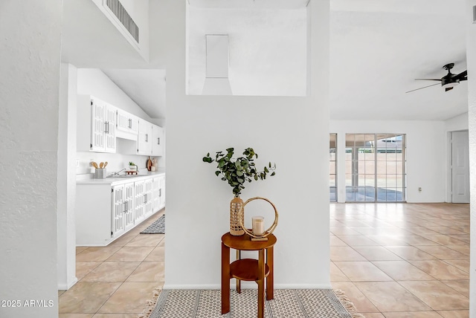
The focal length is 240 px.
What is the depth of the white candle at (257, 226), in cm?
186.8
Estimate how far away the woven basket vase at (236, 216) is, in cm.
196.2
